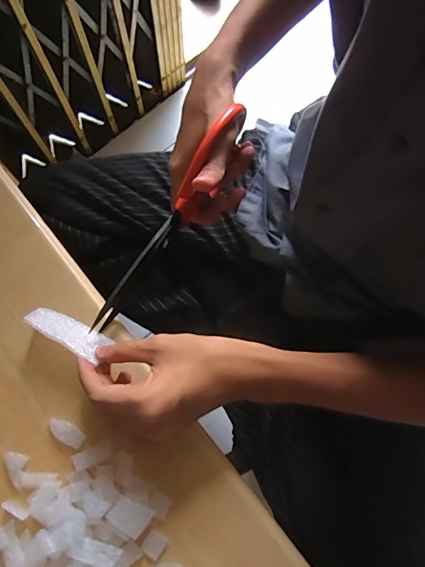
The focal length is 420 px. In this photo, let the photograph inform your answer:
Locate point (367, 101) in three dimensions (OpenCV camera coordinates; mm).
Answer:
(99, -117, 272)

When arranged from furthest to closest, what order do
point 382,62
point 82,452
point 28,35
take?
point 28,35 > point 82,452 > point 382,62

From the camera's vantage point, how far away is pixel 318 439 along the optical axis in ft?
1.616

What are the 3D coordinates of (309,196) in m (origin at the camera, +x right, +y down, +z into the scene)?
(0.083, -0.074, 0.361)

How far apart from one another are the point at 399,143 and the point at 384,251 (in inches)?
3.52

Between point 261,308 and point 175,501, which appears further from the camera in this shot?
point 261,308

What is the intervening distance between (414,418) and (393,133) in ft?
0.684

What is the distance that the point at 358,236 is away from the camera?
1.135 feet

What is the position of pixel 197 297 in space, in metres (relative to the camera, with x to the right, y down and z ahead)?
(-0.020, 0.019, 0.556)

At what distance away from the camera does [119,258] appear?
1.797 feet

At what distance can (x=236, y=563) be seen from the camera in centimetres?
32.3

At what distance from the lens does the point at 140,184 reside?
546 mm

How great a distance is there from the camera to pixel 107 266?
1.814 ft

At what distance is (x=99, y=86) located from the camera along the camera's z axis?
109.7cm

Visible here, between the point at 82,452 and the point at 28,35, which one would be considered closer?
the point at 82,452

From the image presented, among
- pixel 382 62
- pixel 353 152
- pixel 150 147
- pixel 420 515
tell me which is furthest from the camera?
pixel 150 147

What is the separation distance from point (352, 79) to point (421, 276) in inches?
5.68

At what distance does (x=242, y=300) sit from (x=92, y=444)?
10.05 inches

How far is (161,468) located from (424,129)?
30.3 cm

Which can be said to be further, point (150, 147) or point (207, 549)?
point (150, 147)

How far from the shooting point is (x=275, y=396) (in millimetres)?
320

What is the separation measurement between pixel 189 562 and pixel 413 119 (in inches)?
13.73

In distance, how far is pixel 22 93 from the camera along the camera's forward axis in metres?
0.927
